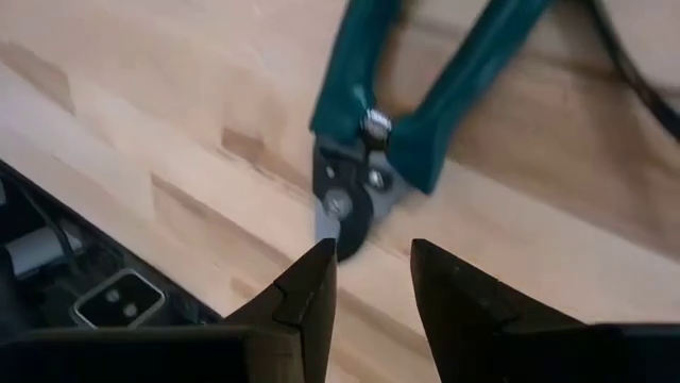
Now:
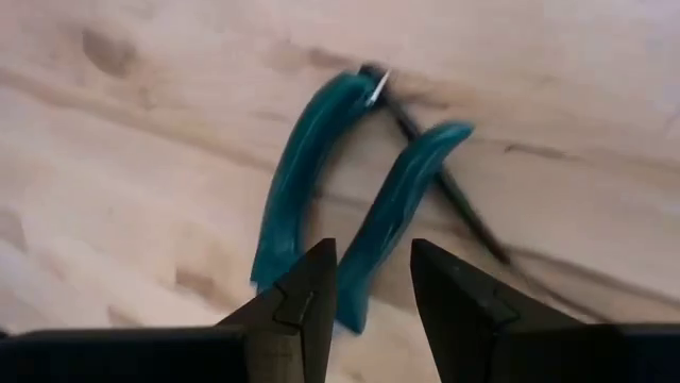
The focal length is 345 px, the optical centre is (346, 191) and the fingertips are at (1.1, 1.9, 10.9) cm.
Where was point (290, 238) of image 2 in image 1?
[358, 84]
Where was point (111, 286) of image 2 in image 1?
[155, 151]
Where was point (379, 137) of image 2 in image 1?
out of view
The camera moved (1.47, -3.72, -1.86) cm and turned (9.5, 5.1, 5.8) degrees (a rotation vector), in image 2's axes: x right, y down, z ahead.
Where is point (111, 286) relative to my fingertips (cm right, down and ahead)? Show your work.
Same point in image 1: (155, 151)
Lens distortion: small
With the camera's turn undone = (155, 151) rotated by (-9.5, -5.1, -5.8) degrees = (113, 230)
Disparity in y = 230 - 286 = -56 px
Pixels from centre = 230 - 191 = 39 px
Depth = (focal length * move down - pixels from centre * move ahead) / disparity = (345 * (-3.72) - 39 * (-1.86)) / (-56) = (-1283.4 - (-72.54)) / (-56) = -1210.86 / (-56) = 21.6 cm
Right of the camera ~ -15.0 cm
Down from the camera ~ 6.0 cm
From the fingertips = (right, down, depth) - fingertips = (-15.0, 6.0, 21.6) - (1.1, 1.9, 10.9) = (-16.1, 4.1, 10.7) cm
Would the fingertips close on that exact spot? no
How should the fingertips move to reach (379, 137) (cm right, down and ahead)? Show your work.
Same point in image 1: out of view, so can't triangulate
Estimated depth ~ 11.9 cm
Right of the camera = (x - centre x) * depth / focal length = (379 - 346) * 11.9 / 345 = 1.1 cm
Down from the camera = (y - centre y) * depth / focal length = (137 - 191) * 11.9 / 345 = -1.9 cm
From the fingertips = (right, down, depth) - fingertips = (1.1, -1.9, 11.9) - (1.1, 1.9, 10.9) = (0.0, -3.8, 1.0) cm
Would the fingertips close on that exact spot? no
